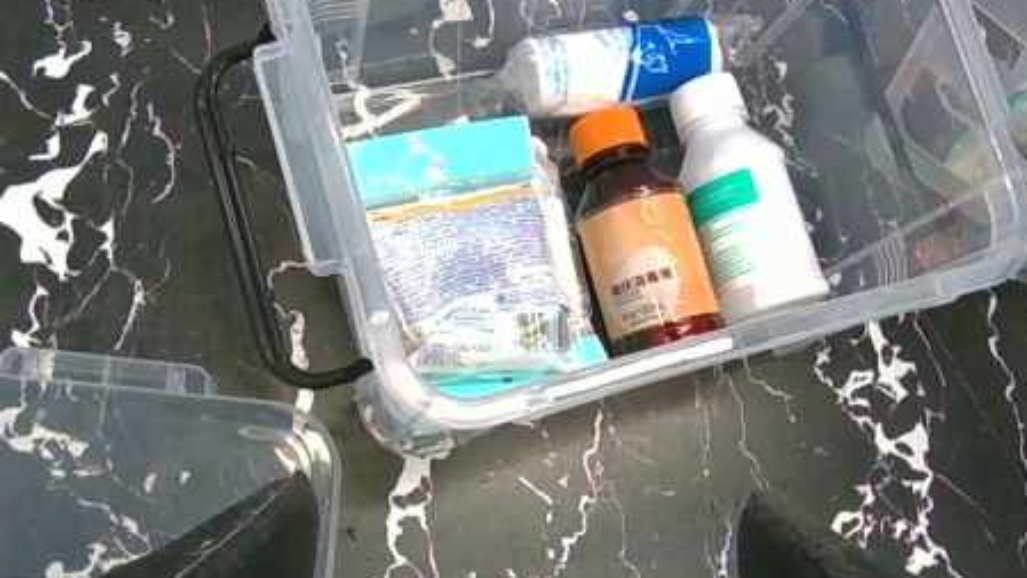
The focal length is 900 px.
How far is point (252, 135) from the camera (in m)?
0.351
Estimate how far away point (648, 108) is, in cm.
37.7
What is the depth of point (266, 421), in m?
0.333
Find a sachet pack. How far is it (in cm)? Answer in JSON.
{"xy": [467, 261], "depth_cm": 31.6}
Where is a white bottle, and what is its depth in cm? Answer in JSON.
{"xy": [744, 204], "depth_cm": 34.7}
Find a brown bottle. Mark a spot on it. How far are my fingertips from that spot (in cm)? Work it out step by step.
Where the fingertips would meet: at (521, 506), depth ≈ 14.9 cm
Brown bottle: at (641, 252), depth ≈ 33.4 cm
Ahead = object depth - fingertip depth = 33.4 - 14.9 = 18.5 cm
Right of the fingertips ≈ 4.2 cm
Down from the fingertips ≈ -7.1 cm
Distance = √(ahead² + right² + down²) = √(18.5² + 4.2² + (-7.1)²) = 20.3 cm
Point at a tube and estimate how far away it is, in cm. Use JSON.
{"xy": [607, 62], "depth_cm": 35.6}
